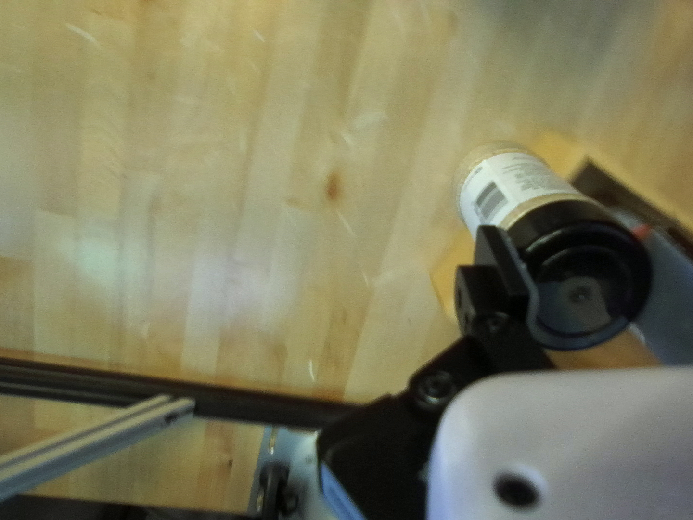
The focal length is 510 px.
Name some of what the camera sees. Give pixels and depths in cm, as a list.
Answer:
- black-lidded spice jar (520, 185): 17.6 cm

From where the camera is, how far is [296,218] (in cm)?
38.2

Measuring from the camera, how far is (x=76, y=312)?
16.10 inches

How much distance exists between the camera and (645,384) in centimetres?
8.6

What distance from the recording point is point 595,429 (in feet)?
0.253

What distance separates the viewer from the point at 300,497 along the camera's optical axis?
469 millimetres

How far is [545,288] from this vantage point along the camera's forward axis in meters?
0.147

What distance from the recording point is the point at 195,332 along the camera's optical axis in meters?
0.421

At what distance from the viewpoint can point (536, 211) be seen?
6.07 inches

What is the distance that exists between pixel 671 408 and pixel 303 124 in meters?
0.310

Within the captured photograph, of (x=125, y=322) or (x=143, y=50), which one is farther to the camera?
(x=125, y=322)

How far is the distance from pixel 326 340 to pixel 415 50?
23.7 centimetres

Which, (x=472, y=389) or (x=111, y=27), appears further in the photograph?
(x=111, y=27)

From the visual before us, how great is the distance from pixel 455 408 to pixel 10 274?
40.8cm

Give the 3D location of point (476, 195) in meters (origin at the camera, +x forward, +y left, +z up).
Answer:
(0.197, -0.051, 0.025)

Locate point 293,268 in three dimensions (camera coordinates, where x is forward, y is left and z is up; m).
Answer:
(0.399, 0.041, -0.007)

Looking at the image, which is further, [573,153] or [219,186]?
[219,186]

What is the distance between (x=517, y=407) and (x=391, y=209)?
30.3 cm
